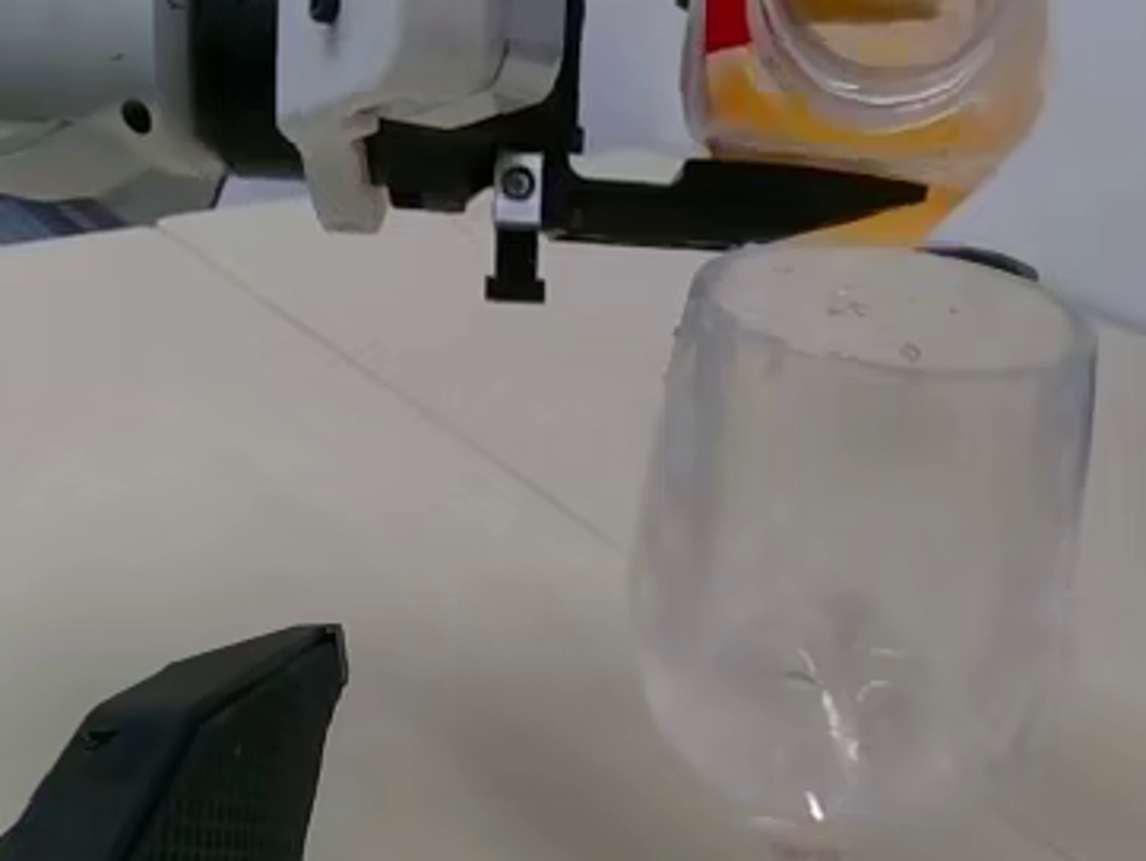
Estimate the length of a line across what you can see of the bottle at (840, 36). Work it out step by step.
Physical size ≈ 5.9 cm
Opposite edges: (688, 36), (1046, 36)
Size in the image = 1046 − 688 = 358 px
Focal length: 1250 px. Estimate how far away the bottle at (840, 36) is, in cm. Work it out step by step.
Distance = focal length × physical size / size in the image = 1250 × 5.9 / 358 = 20.6 cm
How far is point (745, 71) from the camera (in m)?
0.21
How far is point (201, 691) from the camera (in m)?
0.08
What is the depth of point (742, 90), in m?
0.21
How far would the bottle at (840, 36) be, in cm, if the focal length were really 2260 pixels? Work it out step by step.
Distance = focal length × physical size / size in the image = 2260 × 5.9 / 358 = 37.2 cm
